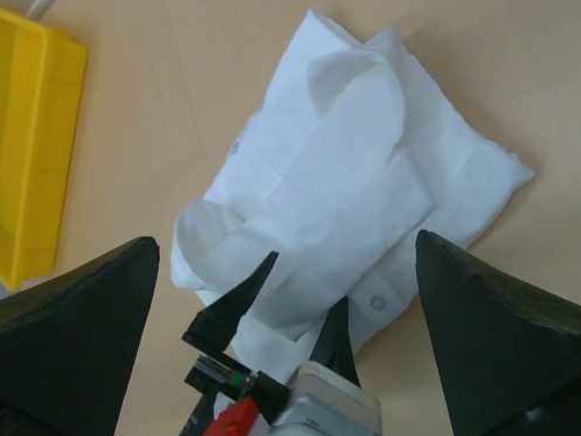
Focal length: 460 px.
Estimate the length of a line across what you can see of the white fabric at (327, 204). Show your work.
True size ≈ 19.3 cm
Opposite edges: (247, 125), (415, 292)
Size in the image = √((415 − 247)² + (292 − 125)²) = 237 px
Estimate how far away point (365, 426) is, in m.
0.178
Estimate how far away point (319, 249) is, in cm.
34.3
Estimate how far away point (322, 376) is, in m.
0.190
